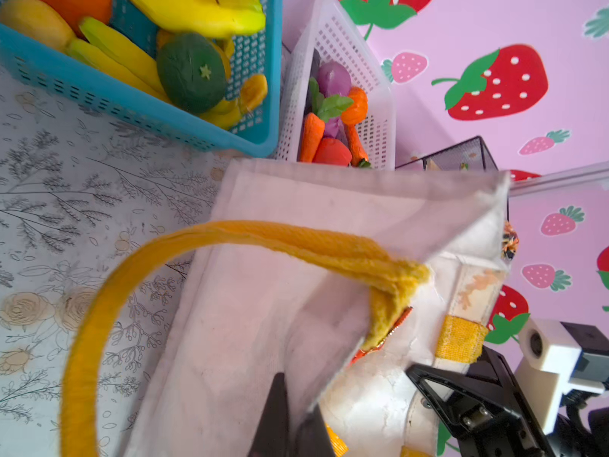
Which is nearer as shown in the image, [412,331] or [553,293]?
[412,331]

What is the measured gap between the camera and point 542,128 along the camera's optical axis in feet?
2.101

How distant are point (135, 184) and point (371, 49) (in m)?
0.489

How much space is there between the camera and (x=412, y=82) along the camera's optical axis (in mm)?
572

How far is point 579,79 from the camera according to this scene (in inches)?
20.98

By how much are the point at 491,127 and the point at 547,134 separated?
12.9 centimetres

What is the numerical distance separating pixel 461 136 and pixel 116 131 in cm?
74.8

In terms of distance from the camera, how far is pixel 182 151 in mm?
322

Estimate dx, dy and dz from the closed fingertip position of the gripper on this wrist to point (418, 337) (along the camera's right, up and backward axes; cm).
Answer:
(11.7, -4.7, -16.2)

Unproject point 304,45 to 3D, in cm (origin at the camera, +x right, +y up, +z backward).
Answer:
(-0.2, 24.7, -38.2)

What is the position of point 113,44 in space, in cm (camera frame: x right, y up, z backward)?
(-17.5, 15.7, -23.2)

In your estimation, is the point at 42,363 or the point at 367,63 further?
the point at 367,63

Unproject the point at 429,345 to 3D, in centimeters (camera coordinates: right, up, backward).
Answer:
(12.3, -10.9, -25.4)

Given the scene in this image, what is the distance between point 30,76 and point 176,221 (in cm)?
16.5

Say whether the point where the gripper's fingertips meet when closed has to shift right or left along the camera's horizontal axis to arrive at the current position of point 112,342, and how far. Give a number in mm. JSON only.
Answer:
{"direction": "left", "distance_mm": 188}

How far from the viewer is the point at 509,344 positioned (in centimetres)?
71.8

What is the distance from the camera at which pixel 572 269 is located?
69.3cm

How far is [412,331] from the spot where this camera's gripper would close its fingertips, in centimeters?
20.0

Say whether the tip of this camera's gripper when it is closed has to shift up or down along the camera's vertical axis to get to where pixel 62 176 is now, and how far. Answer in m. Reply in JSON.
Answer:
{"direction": "up", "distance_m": 0.102}

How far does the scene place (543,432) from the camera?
22.3 cm

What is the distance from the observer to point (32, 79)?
0.690 feet

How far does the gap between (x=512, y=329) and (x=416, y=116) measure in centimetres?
60.3

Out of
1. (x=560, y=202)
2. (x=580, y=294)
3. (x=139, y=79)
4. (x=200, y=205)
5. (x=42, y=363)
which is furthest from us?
(x=560, y=202)

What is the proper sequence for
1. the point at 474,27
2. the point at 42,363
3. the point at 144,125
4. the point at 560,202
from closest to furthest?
the point at 42,363
the point at 144,125
the point at 474,27
the point at 560,202

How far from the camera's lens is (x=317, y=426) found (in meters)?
0.066

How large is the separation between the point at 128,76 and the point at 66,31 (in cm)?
4.8

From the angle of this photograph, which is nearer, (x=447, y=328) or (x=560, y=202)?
(x=447, y=328)
